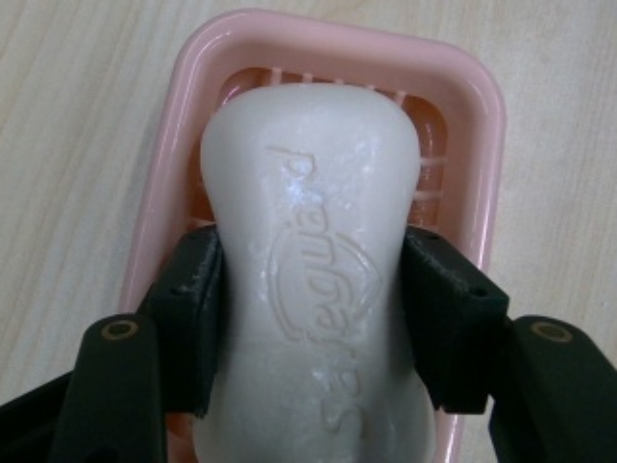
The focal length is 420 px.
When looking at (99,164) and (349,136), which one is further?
(99,164)

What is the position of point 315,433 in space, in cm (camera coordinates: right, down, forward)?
(0.1, 3.3, 6.8)

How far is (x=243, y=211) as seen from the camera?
0.074m

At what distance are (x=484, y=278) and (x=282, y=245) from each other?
35mm

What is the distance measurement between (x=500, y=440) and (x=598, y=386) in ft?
0.061

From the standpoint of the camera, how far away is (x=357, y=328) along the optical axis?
0.072 m

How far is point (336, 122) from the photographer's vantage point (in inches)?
3.01

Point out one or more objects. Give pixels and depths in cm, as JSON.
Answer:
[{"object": "pink soap dish", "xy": [482, 126], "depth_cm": 11.0}]

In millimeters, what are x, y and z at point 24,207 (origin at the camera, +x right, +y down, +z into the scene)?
(-93, -8, 128)

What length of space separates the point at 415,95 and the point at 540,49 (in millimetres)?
63

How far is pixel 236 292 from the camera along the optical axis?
7.5cm

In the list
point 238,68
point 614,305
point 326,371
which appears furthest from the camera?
point 614,305

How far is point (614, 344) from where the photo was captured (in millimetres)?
140

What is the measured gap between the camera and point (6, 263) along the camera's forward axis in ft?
0.414

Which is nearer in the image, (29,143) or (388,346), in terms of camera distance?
(388,346)

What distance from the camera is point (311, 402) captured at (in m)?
0.069

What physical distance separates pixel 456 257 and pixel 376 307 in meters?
0.020

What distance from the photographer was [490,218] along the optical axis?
0.352 ft
